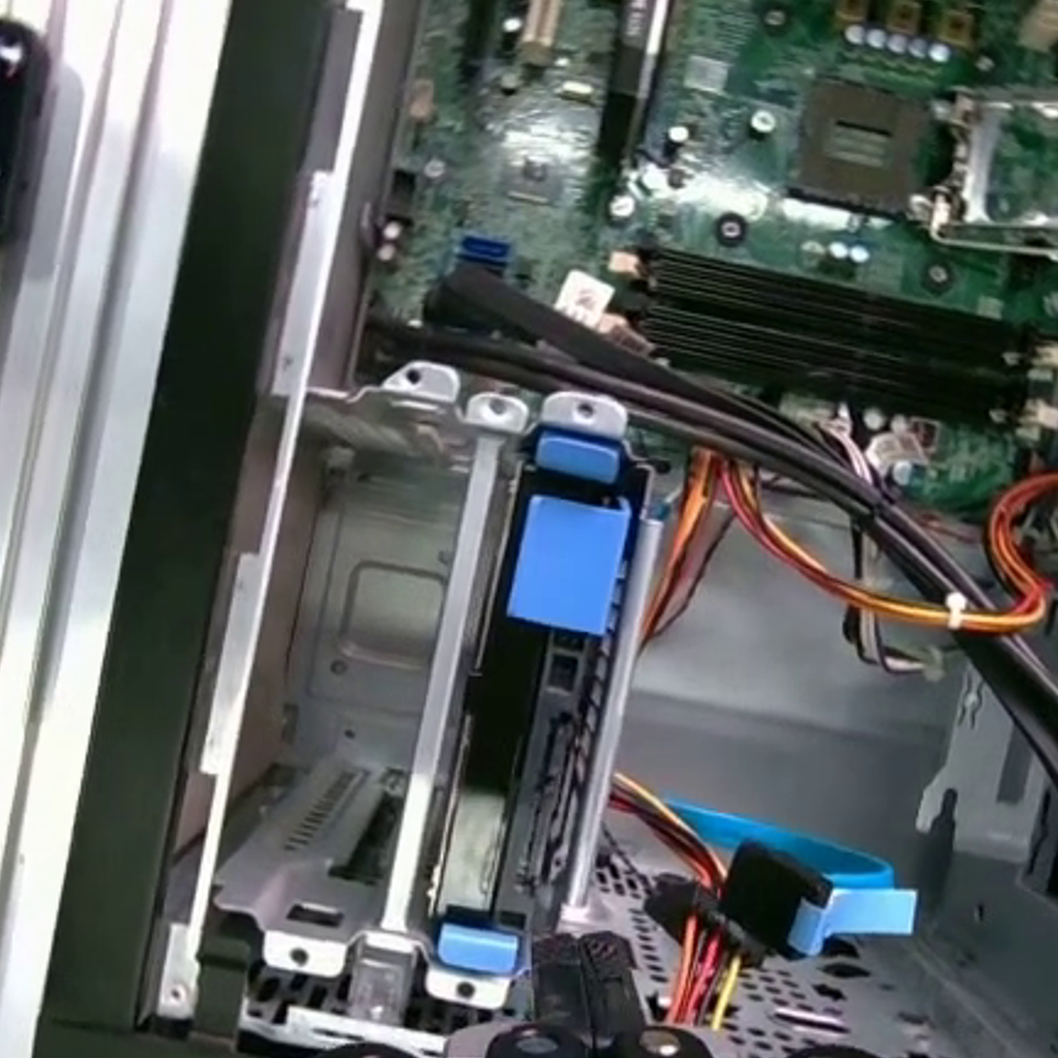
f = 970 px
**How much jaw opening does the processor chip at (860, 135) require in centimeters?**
4.3 cm

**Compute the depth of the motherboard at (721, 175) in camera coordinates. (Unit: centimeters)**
It's roughly 33.6 cm from the lens.

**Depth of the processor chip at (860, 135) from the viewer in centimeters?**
Roughly 33.5 cm.

